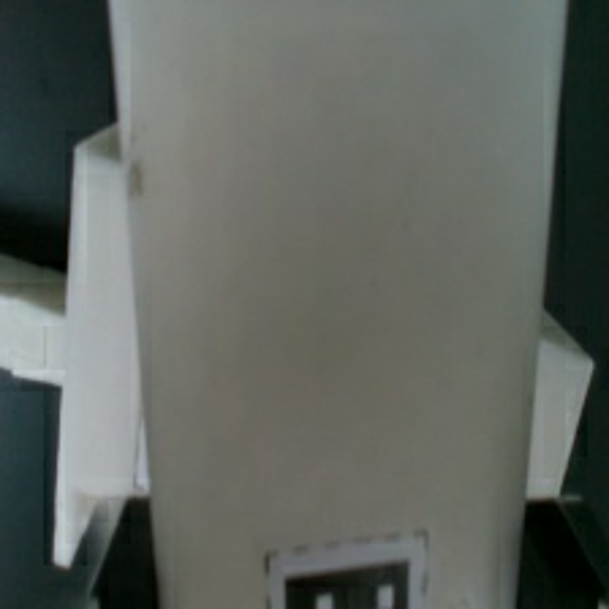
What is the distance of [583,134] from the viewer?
0.747 ft

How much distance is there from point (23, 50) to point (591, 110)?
0.286 metres

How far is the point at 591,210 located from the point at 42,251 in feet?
0.954

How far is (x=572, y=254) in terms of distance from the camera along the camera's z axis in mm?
239

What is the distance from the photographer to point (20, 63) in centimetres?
20.7

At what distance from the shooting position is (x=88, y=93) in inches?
8.30

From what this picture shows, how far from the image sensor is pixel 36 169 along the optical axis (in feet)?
0.705

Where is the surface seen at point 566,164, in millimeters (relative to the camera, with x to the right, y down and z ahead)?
(137, -41, 230)

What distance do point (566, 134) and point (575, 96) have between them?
1.1 cm

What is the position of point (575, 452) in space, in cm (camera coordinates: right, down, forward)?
(16.1, 5.2, 26.0)

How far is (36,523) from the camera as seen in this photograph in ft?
0.797

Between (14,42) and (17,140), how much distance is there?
0.026 meters

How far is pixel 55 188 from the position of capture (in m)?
0.216

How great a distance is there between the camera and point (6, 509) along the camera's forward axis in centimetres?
24.0

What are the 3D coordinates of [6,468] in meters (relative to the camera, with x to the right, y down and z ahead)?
(-0.166, 0.052, 0.236)

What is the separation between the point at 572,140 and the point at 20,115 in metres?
0.282

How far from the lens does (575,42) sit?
219mm
